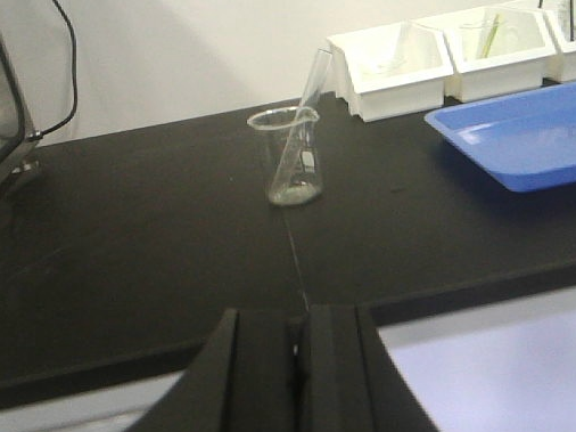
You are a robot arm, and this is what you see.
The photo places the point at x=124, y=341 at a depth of 0.463 metres.
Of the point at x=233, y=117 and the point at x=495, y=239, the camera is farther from the point at x=233, y=117.
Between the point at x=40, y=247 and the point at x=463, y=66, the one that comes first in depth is the point at x=40, y=247.
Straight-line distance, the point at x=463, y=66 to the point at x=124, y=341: 0.643 metres.
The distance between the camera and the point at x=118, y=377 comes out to 0.448 metres.
